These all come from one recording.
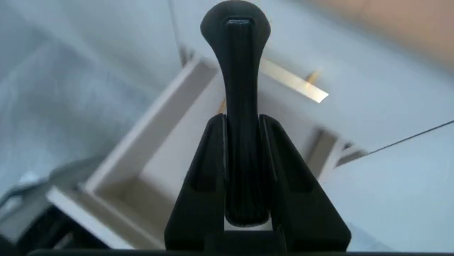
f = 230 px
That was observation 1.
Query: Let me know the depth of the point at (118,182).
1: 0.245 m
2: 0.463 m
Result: 2
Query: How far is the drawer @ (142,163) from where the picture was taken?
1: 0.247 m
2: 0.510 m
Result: 2
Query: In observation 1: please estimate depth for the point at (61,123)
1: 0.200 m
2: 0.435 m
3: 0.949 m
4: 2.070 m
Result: 3
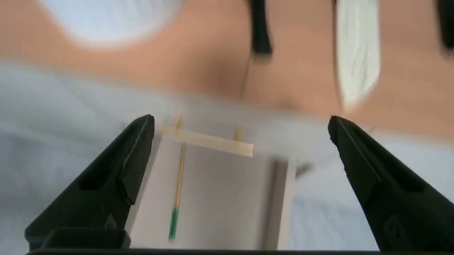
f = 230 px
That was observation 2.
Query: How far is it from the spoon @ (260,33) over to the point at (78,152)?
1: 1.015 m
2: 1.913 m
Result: 1
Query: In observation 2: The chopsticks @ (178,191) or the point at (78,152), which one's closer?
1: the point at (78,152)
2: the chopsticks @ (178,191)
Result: 2
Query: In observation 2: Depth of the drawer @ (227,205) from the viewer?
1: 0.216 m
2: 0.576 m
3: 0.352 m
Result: 2
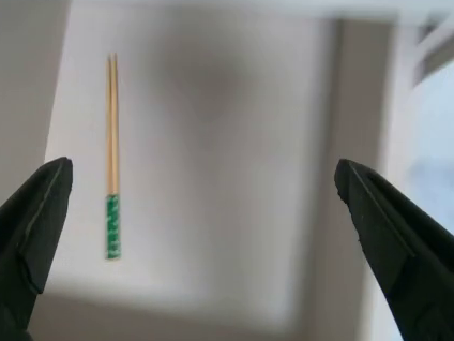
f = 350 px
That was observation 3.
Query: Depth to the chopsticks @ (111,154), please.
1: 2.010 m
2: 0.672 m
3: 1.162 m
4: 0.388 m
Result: 4
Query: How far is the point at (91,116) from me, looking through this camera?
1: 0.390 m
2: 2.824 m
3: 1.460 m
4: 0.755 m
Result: 1
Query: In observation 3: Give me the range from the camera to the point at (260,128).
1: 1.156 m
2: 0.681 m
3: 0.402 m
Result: 3
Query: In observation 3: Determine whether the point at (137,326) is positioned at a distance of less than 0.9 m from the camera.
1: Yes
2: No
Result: 1
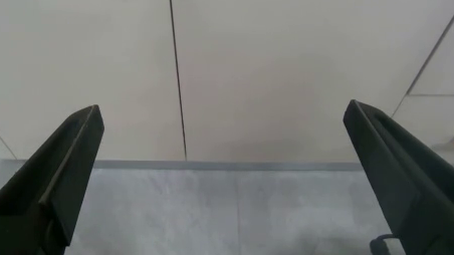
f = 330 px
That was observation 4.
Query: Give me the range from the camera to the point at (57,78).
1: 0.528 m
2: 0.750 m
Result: 1
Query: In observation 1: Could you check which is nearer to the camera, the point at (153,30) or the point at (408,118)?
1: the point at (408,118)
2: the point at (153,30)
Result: 1
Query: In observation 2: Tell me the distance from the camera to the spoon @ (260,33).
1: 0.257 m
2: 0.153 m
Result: 1
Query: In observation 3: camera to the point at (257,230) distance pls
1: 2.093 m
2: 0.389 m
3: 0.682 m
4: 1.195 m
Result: 2
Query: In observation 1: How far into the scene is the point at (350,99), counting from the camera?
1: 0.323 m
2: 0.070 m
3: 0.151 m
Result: 1
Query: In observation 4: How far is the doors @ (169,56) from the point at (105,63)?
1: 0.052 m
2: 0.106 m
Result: 2
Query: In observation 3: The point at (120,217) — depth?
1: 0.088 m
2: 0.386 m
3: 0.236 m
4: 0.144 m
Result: 2
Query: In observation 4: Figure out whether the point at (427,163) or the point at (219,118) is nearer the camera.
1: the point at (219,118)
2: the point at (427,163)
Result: 2
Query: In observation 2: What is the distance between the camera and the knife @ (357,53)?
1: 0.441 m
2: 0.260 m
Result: 2
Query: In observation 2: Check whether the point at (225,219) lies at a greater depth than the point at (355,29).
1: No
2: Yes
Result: 2
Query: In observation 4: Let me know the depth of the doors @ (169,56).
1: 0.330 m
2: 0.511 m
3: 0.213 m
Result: 2
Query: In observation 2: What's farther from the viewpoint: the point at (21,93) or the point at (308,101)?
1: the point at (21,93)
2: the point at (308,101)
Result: 1
